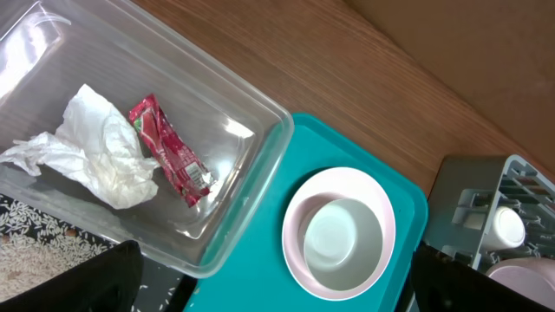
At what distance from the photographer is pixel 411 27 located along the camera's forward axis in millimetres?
440

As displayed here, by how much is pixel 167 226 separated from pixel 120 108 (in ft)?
0.498

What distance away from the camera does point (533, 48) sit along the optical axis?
14.97 inches

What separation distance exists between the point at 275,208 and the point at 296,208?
0.095 ft

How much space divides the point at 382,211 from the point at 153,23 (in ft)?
1.268

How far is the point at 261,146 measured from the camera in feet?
1.248

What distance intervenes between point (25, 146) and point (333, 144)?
35.8 centimetres

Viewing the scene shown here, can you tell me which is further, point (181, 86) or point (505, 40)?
point (505, 40)

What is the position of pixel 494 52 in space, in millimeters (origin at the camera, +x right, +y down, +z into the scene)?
(319, -155, 411)

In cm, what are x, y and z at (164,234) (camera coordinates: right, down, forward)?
(-13.9, 9.3, 33.8)

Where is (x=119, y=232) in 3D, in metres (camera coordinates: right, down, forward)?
(-0.166, 0.078, 0.289)

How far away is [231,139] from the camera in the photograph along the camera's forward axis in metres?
0.374

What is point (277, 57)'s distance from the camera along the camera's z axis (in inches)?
16.04

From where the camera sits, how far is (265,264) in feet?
1.246

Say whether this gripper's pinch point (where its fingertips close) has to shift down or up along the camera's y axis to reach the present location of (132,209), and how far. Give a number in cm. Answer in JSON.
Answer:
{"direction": "down", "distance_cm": 2.7}

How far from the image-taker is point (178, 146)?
0.327m

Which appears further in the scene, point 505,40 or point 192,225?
point 505,40

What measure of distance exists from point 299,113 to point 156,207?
0.224 metres

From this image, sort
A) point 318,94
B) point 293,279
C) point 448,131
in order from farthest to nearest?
point 448,131
point 318,94
point 293,279

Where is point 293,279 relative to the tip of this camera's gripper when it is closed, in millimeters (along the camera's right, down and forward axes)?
(21, 137, 297)

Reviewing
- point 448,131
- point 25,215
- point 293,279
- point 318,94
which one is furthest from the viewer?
point 448,131

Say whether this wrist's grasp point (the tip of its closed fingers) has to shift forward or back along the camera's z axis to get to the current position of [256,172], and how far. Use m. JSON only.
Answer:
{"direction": "forward", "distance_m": 0.265}

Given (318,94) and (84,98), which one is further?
(318,94)

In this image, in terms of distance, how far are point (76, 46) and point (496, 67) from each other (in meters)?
0.582

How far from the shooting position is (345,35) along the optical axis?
1.477ft

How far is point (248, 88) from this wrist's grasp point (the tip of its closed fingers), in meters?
0.214

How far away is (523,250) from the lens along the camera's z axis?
528 mm
